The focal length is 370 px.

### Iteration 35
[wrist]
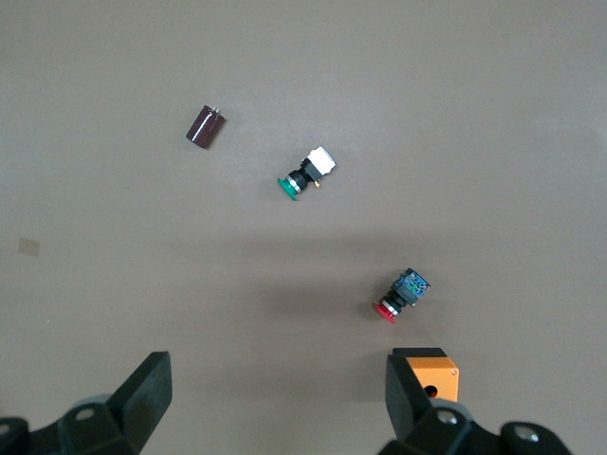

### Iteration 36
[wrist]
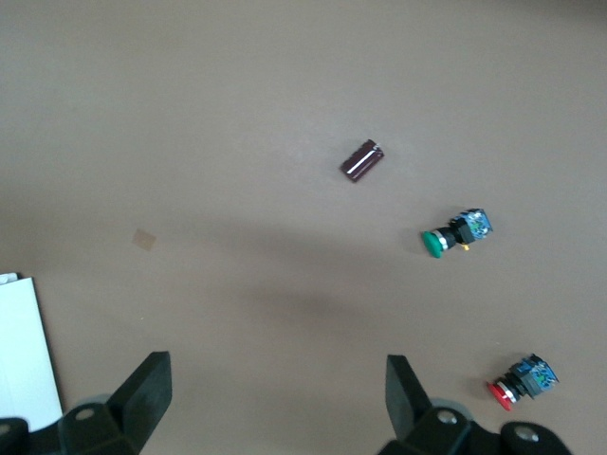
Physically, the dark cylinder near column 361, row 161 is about 0.054 metres in length.
